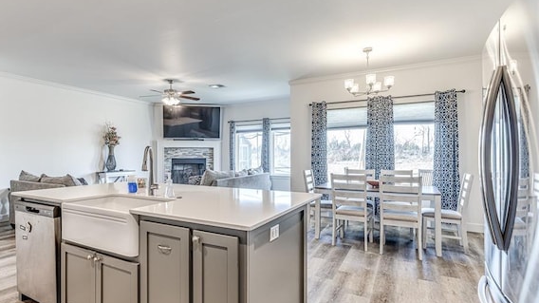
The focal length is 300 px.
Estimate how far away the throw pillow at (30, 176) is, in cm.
492.6
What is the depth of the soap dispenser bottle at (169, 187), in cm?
243.2
